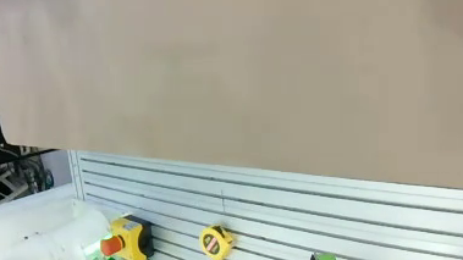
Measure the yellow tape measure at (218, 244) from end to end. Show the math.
Physical size ≈ 6.0 cm
Endpoints: (202, 230), (227, 252)
Size in the image = sqrt((227 - 202)^2 + (252 - 230)^2) = 33 px
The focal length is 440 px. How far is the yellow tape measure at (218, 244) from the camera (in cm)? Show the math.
Depth = focal length * physical size / size in the image = 440 * 6.0 / 33 = 80.0 cm
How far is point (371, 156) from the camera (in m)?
0.394
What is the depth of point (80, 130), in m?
0.768
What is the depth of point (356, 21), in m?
0.373
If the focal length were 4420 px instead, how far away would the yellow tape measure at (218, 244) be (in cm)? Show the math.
Depth = focal length * physical size / size in the image = 4420 * 6.0 / 33 = 803.6 cm
